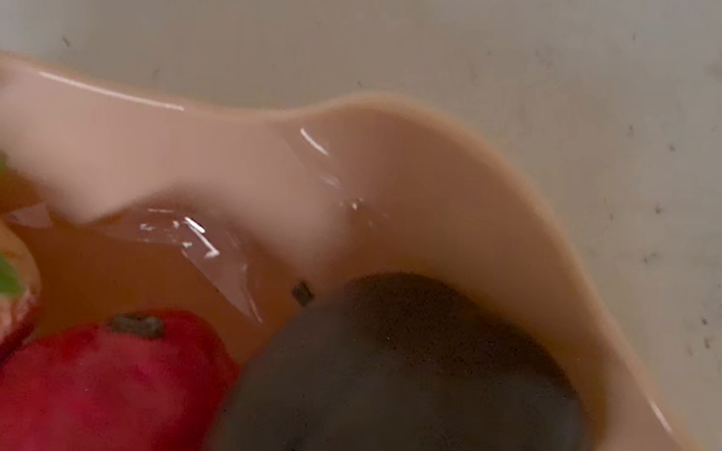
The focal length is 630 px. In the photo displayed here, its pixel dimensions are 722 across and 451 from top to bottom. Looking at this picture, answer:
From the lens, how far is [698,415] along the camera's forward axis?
0.135 meters

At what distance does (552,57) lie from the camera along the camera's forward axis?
0.142 meters

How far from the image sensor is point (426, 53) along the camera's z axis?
153 mm

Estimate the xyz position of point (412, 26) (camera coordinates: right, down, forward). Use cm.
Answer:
(1.3, -4.3, 15.4)

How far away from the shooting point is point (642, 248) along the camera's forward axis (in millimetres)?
137

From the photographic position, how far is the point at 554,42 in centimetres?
14.1

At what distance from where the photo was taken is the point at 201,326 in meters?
0.123

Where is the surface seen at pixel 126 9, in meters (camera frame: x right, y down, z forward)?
(-0.063, -0.054, 0.185)

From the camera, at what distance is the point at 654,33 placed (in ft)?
0.436

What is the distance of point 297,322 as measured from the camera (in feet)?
0.342

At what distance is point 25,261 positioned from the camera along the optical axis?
123mm

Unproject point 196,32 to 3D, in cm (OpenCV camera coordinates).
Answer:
(-4.3, -4.7, 17.8)
